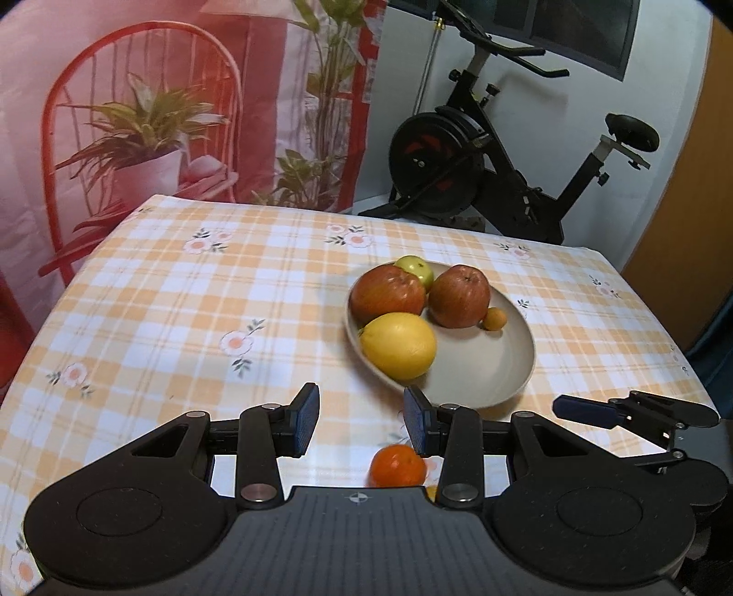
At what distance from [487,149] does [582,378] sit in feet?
3.683

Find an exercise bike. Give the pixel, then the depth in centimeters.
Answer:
(481, 156), 119.7 centimeters

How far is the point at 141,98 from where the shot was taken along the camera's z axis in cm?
39.0

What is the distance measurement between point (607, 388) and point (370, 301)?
0.298m

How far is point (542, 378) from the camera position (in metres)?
0.319

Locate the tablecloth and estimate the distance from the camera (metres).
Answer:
(183, 321), 0.308 metres

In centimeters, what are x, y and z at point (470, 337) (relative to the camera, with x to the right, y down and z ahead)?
(11.7, 2.7, 34.4)

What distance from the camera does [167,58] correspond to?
0.382m

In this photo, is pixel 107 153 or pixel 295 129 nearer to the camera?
pixel 107 153

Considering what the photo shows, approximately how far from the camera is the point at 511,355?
32.8cm

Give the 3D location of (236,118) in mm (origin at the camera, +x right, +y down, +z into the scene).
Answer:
(-251, -393, 591)

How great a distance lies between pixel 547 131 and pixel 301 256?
4.418 feet

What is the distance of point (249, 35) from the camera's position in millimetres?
479

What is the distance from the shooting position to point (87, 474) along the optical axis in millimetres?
52

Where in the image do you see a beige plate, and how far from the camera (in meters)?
[486,372], 0.312 meters

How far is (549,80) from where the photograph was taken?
1030mm

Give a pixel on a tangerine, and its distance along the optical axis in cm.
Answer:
(397, 466), 20.5 cm

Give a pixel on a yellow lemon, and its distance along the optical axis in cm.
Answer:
[397, 346], 26.1 cm

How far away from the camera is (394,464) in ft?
0.674

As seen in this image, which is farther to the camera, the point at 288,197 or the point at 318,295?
the point at 288,197

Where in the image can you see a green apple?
(416, 271)

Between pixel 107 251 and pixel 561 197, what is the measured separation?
1304 mm

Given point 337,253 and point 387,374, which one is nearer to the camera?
point 387,374
